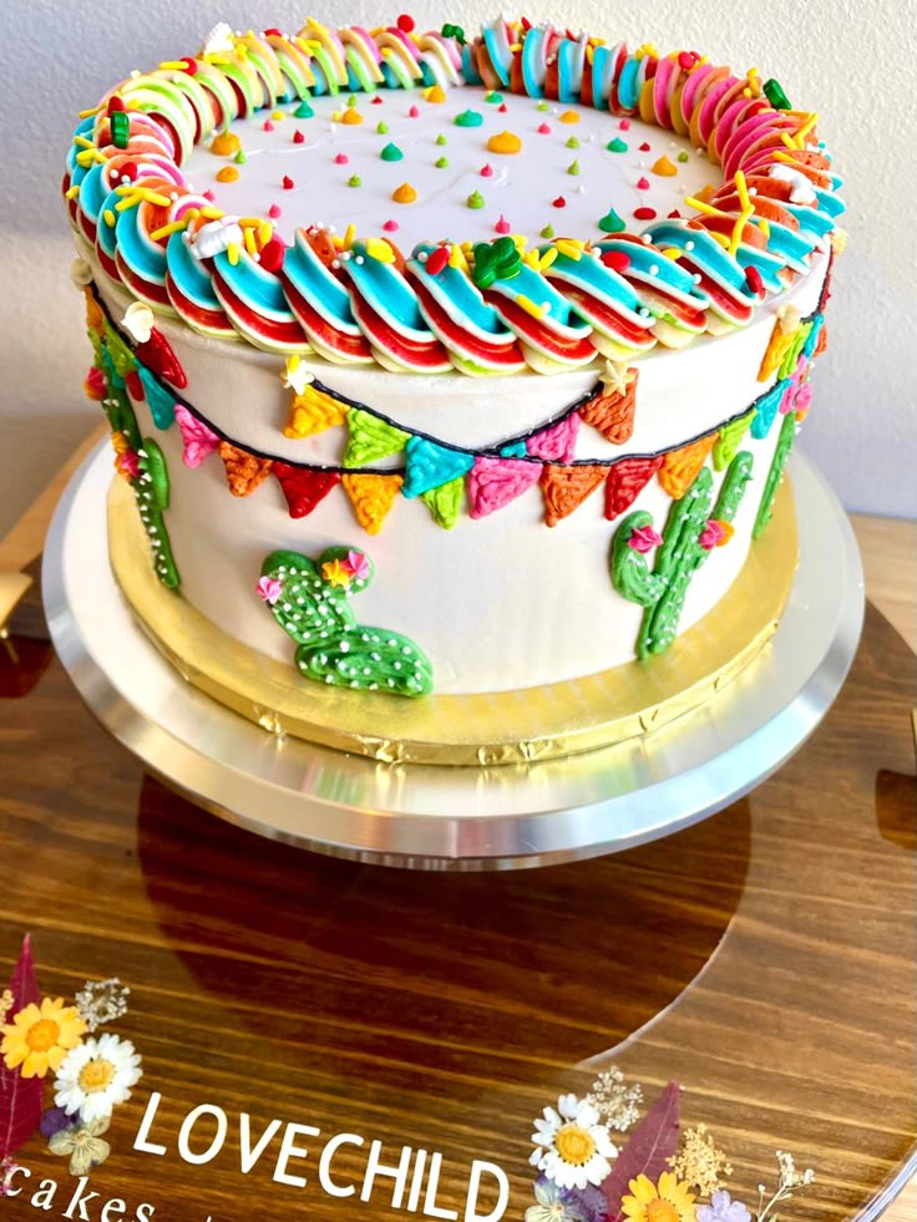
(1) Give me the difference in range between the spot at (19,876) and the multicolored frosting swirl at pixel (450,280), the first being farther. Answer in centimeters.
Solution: Approximately 14.9 centimetres
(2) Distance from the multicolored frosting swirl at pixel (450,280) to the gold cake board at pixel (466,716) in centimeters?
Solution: Approximately 15.4 centimetres
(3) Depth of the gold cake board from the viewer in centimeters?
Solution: Approximately 55.5 centimetres
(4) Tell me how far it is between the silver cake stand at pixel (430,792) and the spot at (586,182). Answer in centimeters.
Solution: Approximately 21.9 centimetres
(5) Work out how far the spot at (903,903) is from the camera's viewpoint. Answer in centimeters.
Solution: Approximately 62.9 centimetres
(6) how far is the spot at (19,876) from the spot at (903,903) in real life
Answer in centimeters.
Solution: Approximately 34.5 centimetres
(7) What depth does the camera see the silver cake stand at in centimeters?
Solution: Approximately 54.8 centimetres
